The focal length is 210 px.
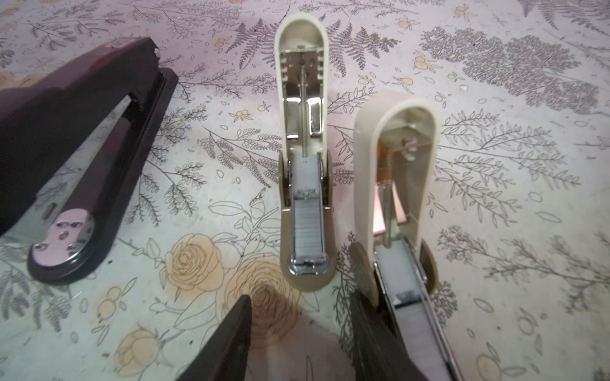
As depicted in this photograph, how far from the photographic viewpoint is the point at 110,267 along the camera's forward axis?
112 mm

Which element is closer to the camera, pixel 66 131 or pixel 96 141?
pixel 66 131

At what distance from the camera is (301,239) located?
9.7 centimetres

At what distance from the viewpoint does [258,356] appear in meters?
0.09

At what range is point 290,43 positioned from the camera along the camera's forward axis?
0.09 meters

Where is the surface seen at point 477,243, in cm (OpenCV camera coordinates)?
(9.1, 2.8, 11.0)

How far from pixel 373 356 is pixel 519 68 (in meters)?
0.23

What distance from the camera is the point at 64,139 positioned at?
9.8cm

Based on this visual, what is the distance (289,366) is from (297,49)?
0.404ft

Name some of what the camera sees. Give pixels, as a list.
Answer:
- black stapler (75,158)

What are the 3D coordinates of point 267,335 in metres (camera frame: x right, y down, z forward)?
(-0.015, 0.063, 0.095)

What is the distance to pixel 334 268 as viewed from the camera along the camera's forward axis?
99 mm

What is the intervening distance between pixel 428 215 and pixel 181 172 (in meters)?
0.15

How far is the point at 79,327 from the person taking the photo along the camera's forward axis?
0.10 m

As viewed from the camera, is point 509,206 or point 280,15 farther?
point 280,15

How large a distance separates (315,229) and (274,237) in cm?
2.8

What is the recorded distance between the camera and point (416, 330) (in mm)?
82

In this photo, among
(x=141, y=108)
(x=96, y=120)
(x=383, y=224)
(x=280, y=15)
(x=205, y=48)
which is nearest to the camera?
(x=383, y=224)
